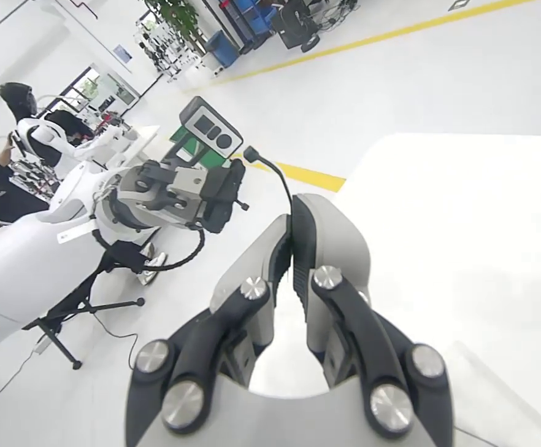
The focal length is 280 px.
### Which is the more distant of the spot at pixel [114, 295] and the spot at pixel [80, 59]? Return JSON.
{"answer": "spot at pixel [80, 59]"}

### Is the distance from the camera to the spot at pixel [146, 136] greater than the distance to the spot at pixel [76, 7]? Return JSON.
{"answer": false}

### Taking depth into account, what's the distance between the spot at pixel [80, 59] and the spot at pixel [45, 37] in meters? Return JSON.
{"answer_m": 0.55}

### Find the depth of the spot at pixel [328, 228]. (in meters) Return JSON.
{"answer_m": 0.10}

